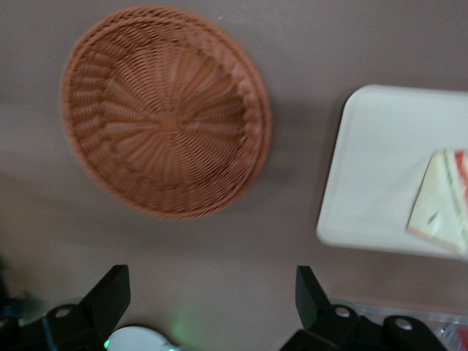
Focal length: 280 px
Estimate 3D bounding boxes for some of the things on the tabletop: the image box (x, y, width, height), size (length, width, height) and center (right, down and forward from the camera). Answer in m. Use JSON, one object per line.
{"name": "brown wicker basket", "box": [62, 7, 209, 212], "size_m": [0.283, 0.281, 0.055], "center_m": [-0.094, -0.077, 0.415]}

